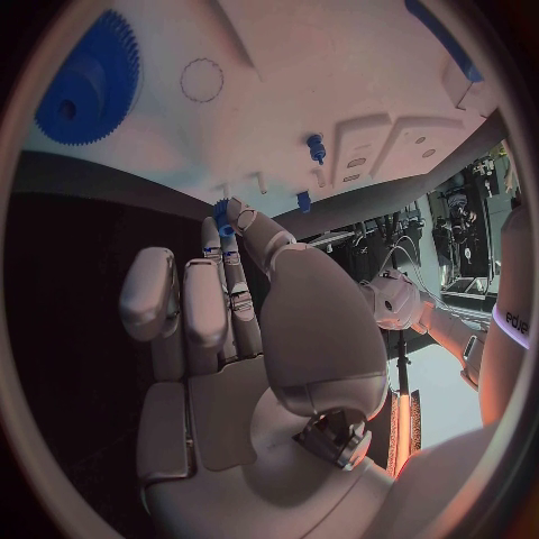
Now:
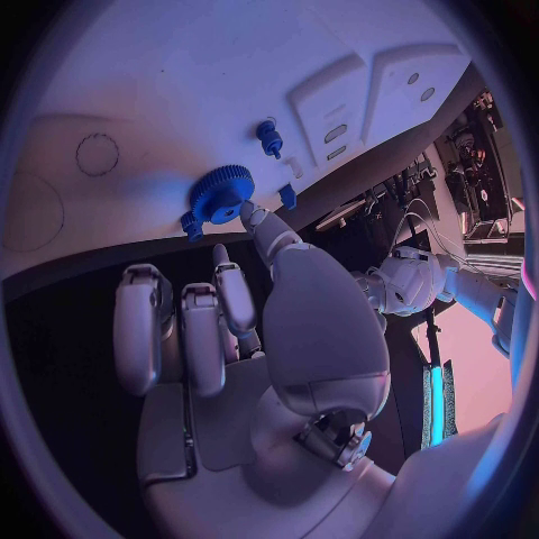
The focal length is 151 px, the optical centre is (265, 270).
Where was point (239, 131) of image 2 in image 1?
[295, 135]
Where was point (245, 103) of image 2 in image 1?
[312, 117]
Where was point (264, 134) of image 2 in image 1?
[314, 143]
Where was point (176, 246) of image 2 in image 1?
[194, 213]
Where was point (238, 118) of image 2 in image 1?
[303, 124]
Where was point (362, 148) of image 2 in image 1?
[369, 181]
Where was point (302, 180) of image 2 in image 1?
[320, 191]
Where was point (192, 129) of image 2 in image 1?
[274, 115]
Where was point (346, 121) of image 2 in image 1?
[366, 157]
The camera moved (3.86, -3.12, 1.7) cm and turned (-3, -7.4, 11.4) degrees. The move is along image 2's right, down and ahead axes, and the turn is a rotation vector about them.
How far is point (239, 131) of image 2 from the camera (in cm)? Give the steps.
Same point in image 1: (295, 135)
Lens distortion: too large to triangulate
Estimated depth: about 8.1 cm
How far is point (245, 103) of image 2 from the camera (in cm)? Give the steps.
Same point in image 1: (312, 117)
Lens distortion: too large to triangulate
Estimated depth: about 6.4 cm
